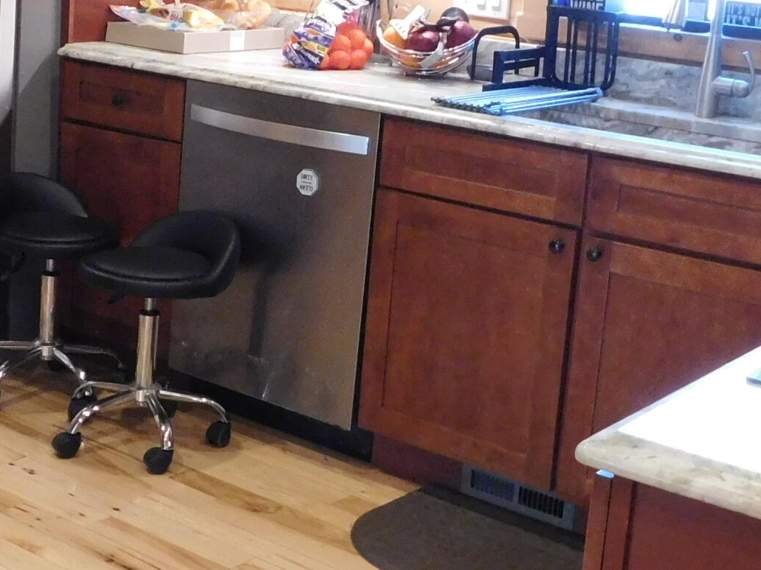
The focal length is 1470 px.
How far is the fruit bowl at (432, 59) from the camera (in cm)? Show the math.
Edge pixels: (376, 35), (476, 44)
Real size ≈ 25.8 cm
Apparent size = √((476 − 376)² + (44 − 35)²) = 100 px
Distance from the camera = focal length × real size ÷ apparent size = 1470 × 25.8 ÷ 100 = 379.3 cm
